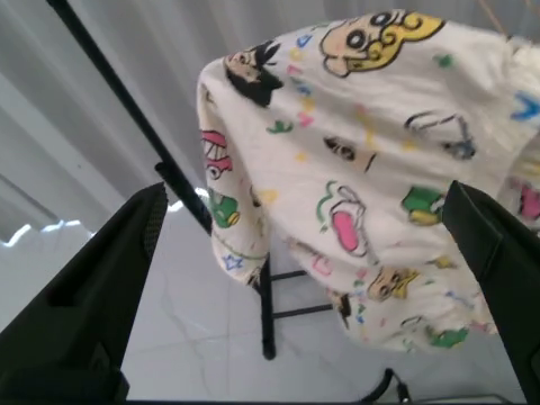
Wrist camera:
Which is closer: the surface at <19, 195>, the surface at <228, 311>?
A) the surface at <19, 195>
B) the surface at <228, 311>
B
How far away does the surface at <168, 267> sit from the point where this was shot?
A) 2.42 m
B) 1.48 m
B
Which one's nearer, the surface at <282, 357> or the surface at <273, 263>?
A) the surface at <282, 357>
B) the surface at <273, 263>
A
